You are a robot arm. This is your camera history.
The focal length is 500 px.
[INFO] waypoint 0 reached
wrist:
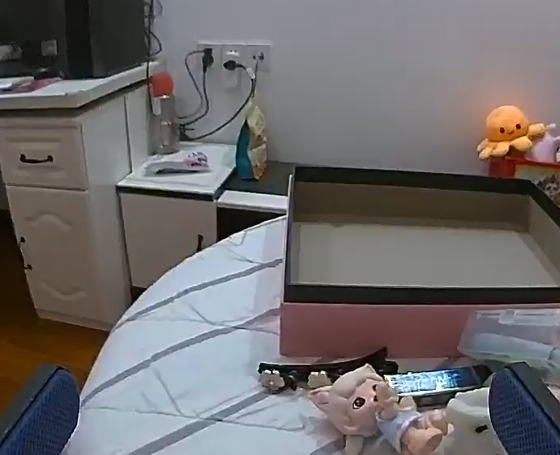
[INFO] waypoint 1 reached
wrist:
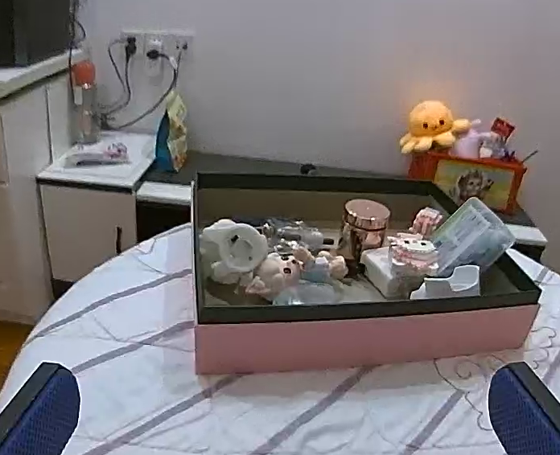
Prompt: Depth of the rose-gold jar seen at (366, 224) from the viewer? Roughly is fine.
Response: Approximately 0.5 m

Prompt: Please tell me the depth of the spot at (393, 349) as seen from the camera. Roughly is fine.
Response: Approximately 0.4 m

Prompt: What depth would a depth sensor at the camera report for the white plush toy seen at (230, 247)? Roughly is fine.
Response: Approximately 0.4 m

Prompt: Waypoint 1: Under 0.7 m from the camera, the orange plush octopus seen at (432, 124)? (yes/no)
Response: No

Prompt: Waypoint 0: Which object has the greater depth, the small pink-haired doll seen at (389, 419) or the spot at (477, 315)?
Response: The spot at (477, 315)

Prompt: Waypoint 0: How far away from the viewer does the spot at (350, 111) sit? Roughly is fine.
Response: Approximately 1.6 m

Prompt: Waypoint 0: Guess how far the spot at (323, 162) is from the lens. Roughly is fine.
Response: Approximately 1.6 m

